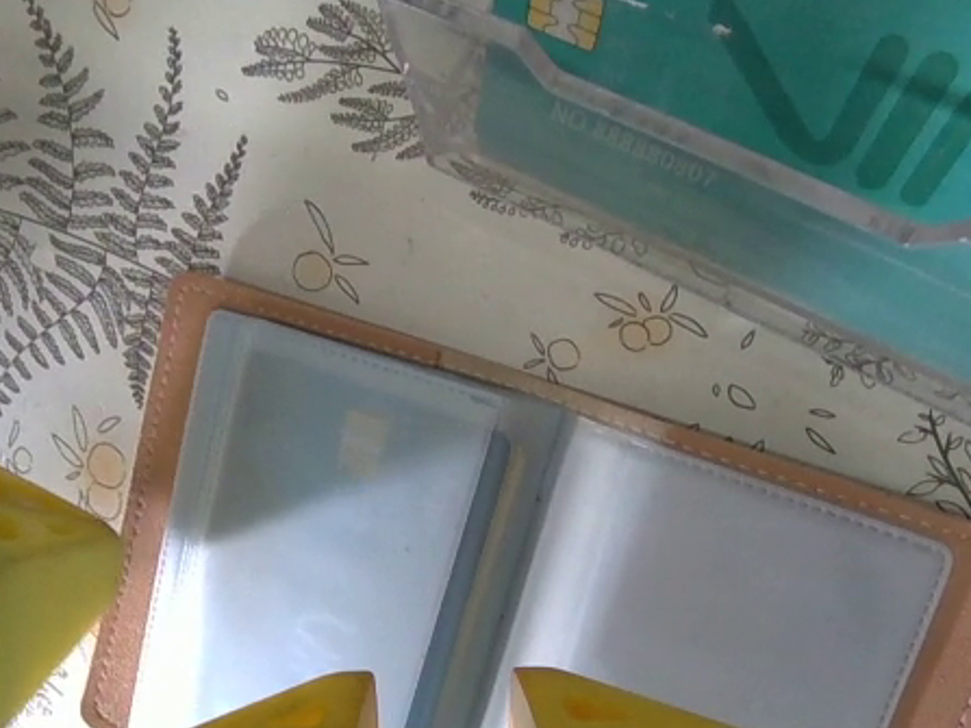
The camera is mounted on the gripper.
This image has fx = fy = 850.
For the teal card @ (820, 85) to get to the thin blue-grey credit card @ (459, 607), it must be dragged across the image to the left.
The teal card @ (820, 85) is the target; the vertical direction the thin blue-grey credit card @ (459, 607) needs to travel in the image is up.
